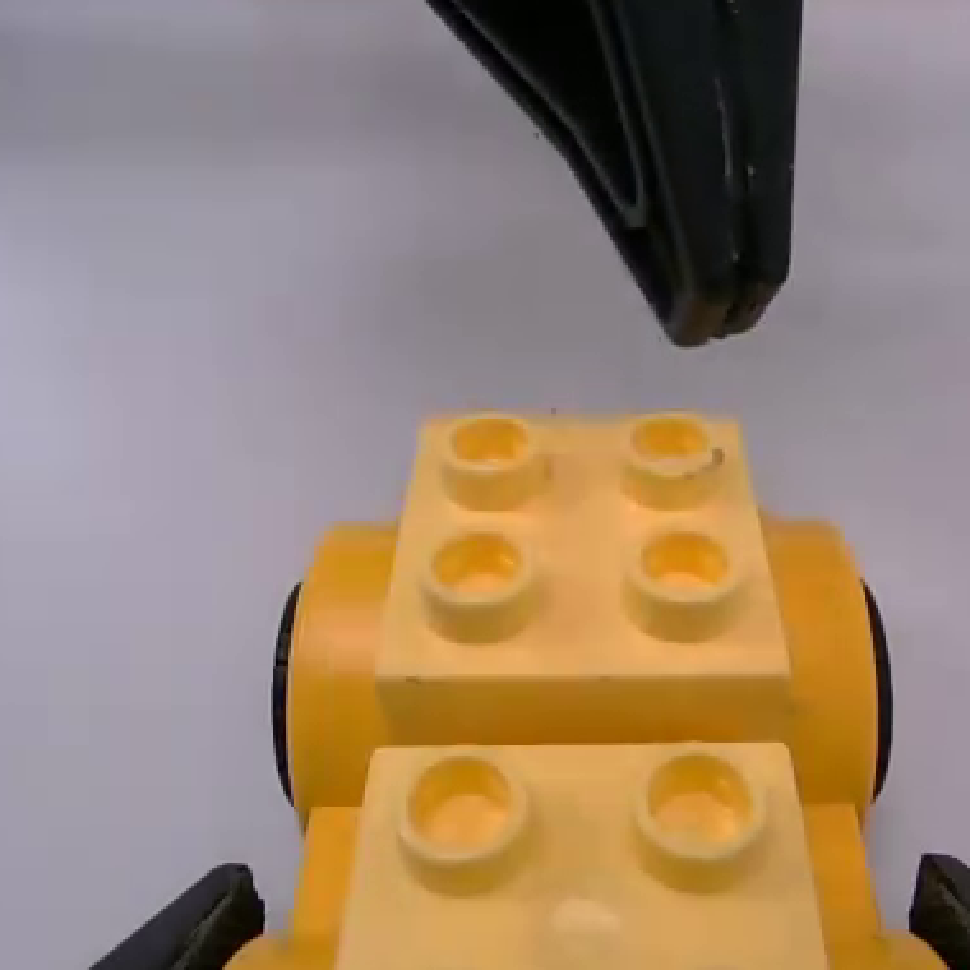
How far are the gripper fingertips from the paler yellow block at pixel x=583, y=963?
About 2.9 centimeters
